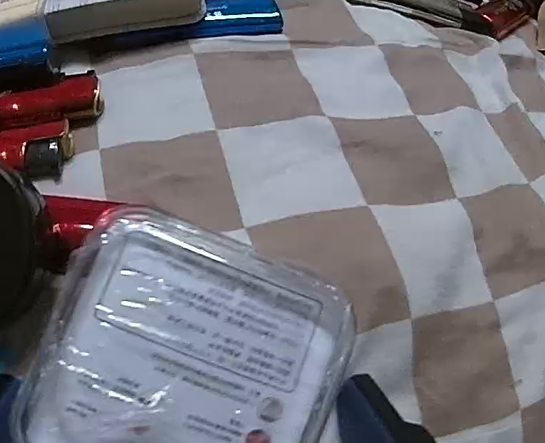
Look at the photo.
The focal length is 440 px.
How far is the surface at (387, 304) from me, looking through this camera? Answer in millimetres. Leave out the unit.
125
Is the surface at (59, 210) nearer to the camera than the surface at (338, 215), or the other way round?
surface at (59, 210)
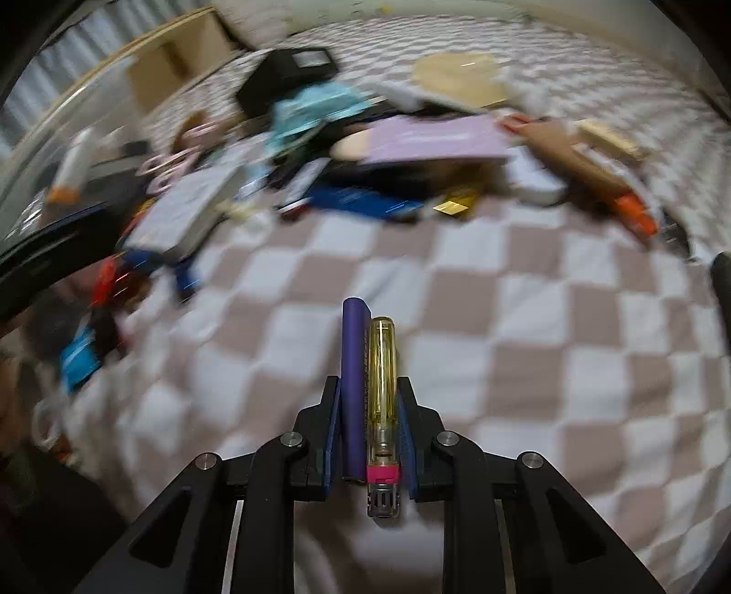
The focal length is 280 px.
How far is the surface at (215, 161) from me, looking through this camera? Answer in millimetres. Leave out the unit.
281
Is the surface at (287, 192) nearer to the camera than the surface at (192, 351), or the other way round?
surface at (192, 351)
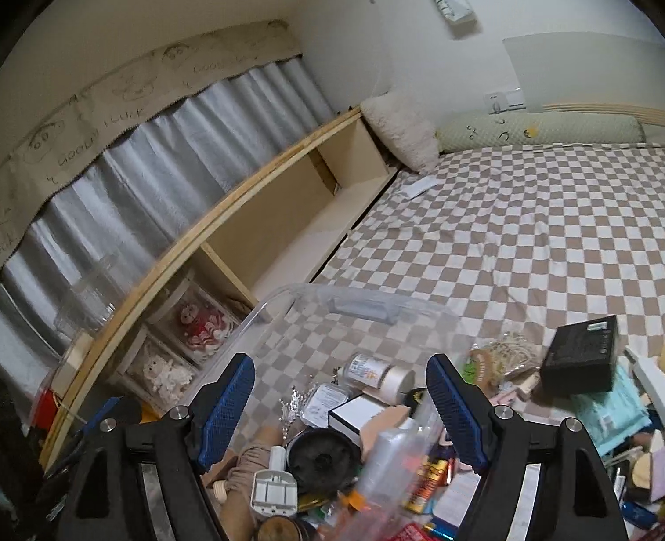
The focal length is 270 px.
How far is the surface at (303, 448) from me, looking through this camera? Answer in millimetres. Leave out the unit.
217
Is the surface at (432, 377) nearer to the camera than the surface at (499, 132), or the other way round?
surface at (432, 377)
